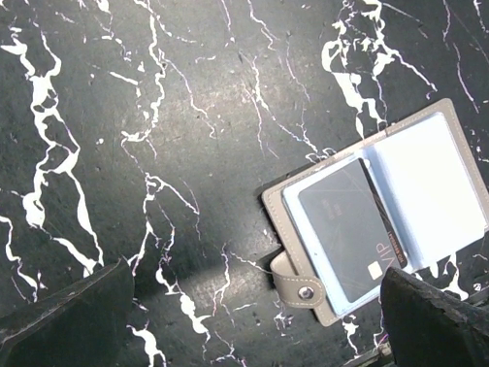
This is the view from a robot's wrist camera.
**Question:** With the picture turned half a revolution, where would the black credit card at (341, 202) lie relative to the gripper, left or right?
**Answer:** left

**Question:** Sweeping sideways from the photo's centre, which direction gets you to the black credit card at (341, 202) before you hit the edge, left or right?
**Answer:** right

